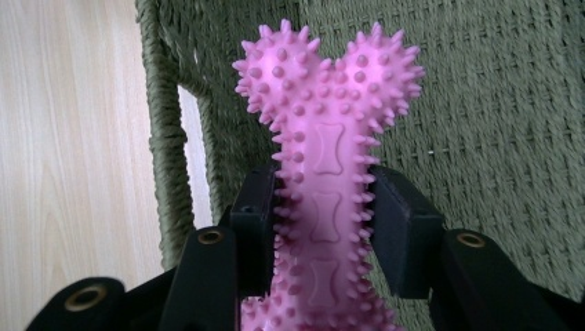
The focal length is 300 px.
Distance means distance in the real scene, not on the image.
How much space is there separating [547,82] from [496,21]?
5.3 centimetres

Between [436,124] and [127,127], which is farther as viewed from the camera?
[127,127]

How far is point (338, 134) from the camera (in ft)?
0.247

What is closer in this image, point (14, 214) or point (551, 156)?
point (551, 156)

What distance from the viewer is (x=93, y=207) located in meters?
0.242

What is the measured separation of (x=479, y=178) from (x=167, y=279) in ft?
0.670

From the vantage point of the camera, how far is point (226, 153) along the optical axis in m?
0.174

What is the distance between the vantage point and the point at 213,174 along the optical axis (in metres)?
0.151

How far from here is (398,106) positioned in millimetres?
76

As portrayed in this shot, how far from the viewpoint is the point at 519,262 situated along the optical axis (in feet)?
0.631

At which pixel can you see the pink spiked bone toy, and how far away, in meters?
[329,130], 0.076 meters

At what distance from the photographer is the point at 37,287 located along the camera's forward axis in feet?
0.803

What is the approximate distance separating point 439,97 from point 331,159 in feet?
0.544

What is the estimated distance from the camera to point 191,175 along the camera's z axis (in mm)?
231

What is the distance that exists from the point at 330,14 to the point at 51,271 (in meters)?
0.301

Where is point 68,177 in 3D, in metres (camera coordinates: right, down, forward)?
(-0.186, 0.010, 0.248)

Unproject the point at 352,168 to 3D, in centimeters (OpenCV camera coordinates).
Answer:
(1.5, 0.1, 7.7)

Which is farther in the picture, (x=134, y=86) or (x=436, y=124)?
(x=134, y=86)
